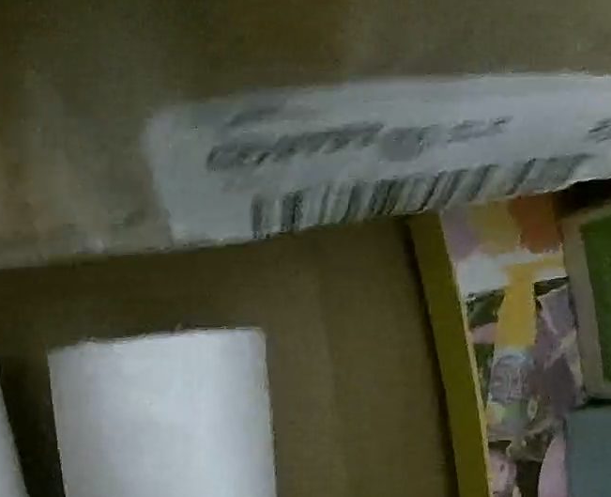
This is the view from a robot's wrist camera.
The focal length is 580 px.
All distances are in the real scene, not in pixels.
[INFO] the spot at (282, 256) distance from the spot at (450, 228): 1.8 in
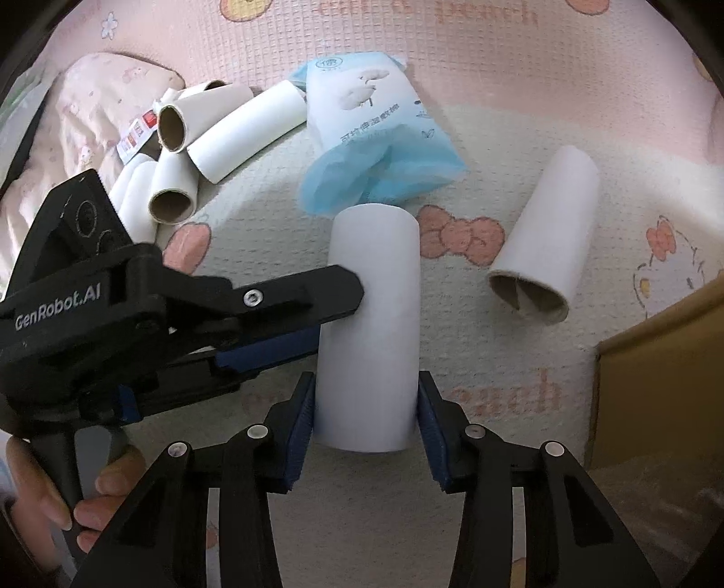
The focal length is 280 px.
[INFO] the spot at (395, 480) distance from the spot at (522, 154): 9.4 in
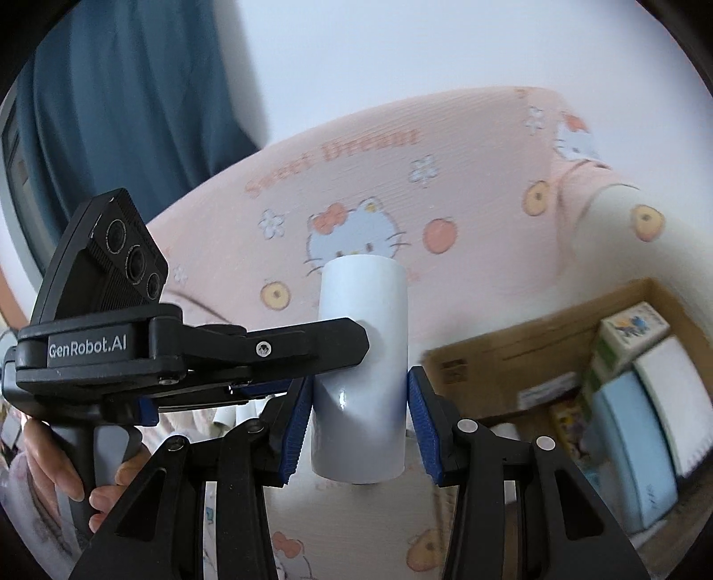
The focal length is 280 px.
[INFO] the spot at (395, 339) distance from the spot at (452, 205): 16.7 in
